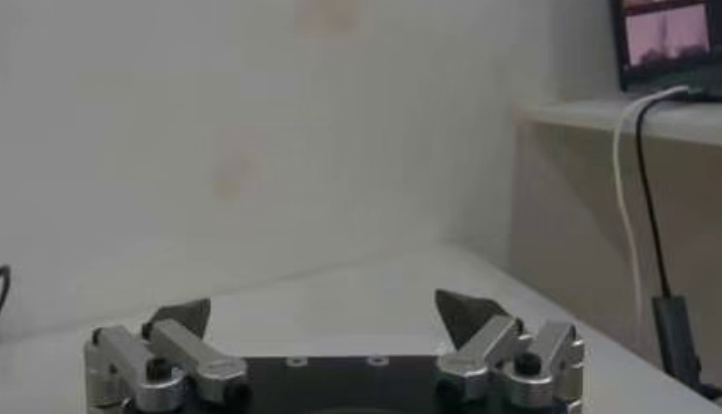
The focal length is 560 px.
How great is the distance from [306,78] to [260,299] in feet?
0.875

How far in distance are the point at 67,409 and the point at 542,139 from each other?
633 mm

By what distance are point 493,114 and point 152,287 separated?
1.582 ft

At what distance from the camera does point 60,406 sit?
480 mm

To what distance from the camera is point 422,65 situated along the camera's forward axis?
70.0 cm

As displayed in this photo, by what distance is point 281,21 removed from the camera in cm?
64.2

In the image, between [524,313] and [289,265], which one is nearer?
[524,313]

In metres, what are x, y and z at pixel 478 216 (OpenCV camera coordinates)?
(0.152, 0.011, 0.763)

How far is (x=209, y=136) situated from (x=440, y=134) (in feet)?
0.953

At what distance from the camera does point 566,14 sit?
2.421ft

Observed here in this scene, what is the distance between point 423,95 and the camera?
70.9 cm

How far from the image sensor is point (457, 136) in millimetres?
732

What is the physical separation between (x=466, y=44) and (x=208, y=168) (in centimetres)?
35.6

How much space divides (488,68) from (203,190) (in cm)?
39.0

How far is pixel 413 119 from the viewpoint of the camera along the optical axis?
712 millimetres

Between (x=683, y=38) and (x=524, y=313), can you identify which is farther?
(x=683, y=38)

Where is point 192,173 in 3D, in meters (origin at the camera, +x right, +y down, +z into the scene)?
(-0.201, -0.039, 0.650)

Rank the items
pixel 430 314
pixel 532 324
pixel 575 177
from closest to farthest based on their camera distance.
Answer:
pixel 532 324
pixel 430 314
pixel 575 177

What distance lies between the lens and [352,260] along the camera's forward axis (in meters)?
0.727

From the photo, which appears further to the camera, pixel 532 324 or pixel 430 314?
pixel 430 314

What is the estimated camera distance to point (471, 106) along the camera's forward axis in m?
0.729

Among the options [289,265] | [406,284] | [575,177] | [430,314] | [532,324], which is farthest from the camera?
[575,177]

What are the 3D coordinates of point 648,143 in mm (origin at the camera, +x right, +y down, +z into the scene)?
(374, -85, 773)
